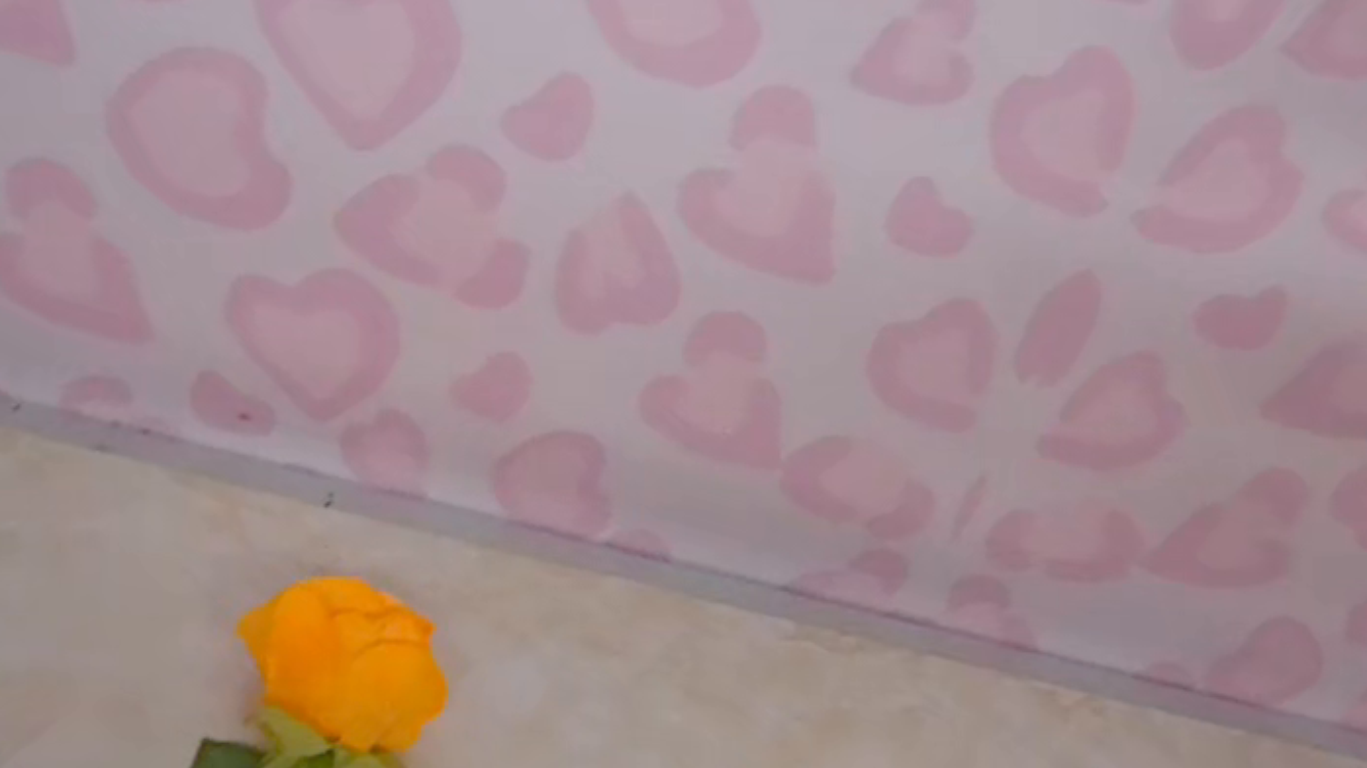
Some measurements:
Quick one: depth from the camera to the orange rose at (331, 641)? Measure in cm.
It's about 46.3 cm away.
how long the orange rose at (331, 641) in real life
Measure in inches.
Around 2.9 in, longest side.
